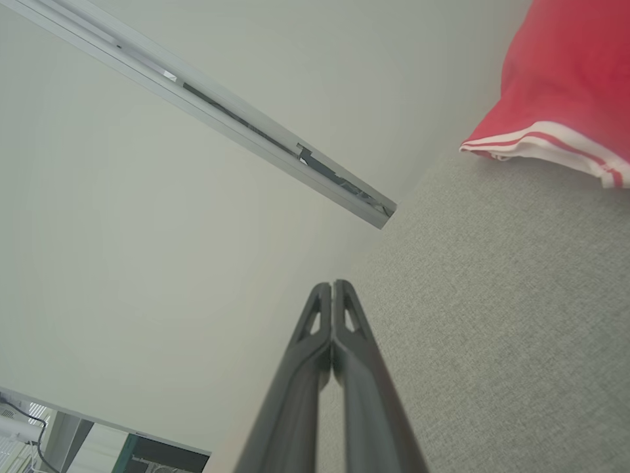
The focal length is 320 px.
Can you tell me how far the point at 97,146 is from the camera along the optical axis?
664 millimetres

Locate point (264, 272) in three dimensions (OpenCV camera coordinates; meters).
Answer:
(-0.122, 0.088, 0.793)

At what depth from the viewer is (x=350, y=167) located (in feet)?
2.287

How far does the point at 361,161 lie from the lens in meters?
0.690

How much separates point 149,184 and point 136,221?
9.4 cm

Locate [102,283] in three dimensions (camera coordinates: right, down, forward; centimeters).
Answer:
(-51.4, 11.4, 79.9)

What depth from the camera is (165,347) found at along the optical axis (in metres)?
0.880

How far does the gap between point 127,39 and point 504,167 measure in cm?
65.0

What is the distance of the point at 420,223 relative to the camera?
34.2 centimetres

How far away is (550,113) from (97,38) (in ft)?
2.291

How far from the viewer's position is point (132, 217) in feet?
2.400

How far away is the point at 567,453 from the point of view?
134 mm

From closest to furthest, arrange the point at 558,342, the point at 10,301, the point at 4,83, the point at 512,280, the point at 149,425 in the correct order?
the point at 558,342 < the point at 512,280 < the point at 4,83 < the point at 10,301 < the point at 149,425

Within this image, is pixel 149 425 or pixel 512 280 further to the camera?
pixel 149 425

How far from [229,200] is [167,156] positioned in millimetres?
151

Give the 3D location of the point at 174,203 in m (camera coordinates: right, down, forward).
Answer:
(-0.307, -0.072, 0.720)

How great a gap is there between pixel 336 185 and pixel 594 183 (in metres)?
0.545

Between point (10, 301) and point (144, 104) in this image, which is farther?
point (10, 301)

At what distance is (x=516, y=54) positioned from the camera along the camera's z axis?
0.252 meters

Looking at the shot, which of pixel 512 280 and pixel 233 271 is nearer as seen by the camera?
pixel 512 280

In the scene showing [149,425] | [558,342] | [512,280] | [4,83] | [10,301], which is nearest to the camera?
[558,342]

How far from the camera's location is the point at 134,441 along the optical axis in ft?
4.449

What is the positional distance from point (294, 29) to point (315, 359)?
0.644 metres
